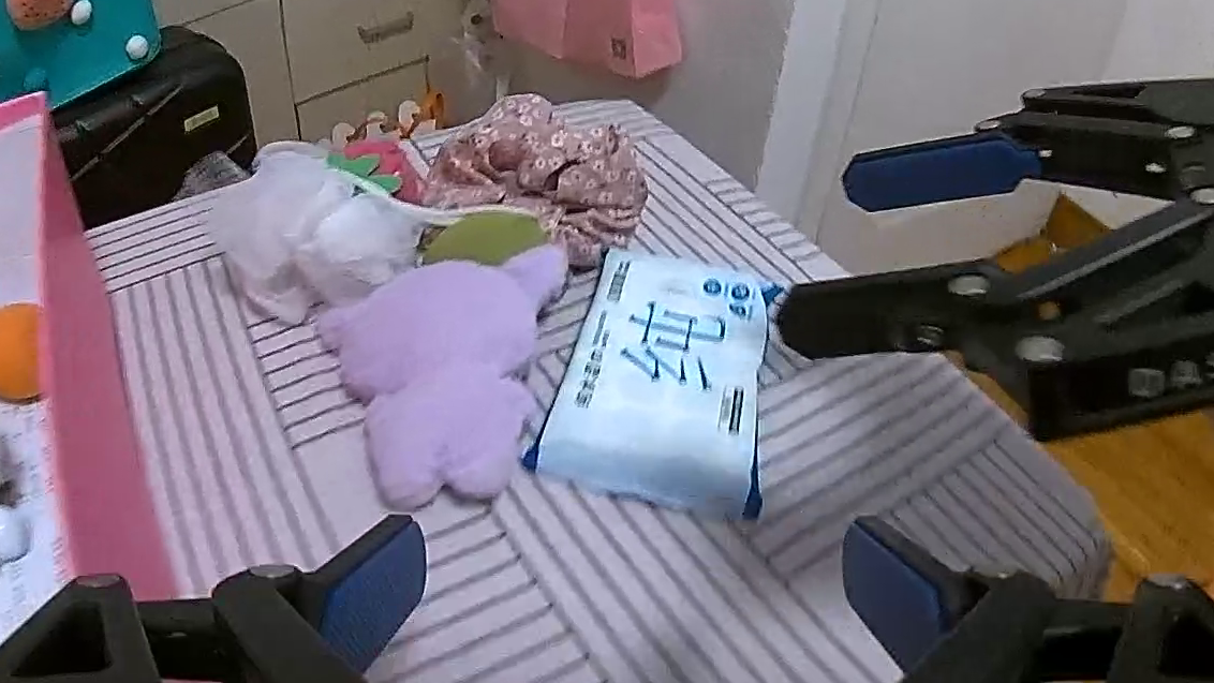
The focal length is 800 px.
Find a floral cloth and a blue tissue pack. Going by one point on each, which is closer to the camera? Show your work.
Floral cloth: at (546, 173), depth ≈ 35.5 cm
Blue tissue pack: at (657, 391), depth ≈ 29.8 cm
Depths: 29.8 < 35.5
Closer: blue tissue pack
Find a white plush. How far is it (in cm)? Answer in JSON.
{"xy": [317, 231], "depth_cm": 30.3}
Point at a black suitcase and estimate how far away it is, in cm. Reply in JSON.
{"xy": [157, 128], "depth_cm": 76.9}
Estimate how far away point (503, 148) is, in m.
0.36
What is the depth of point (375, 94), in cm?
124.3
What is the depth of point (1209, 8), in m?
1.13
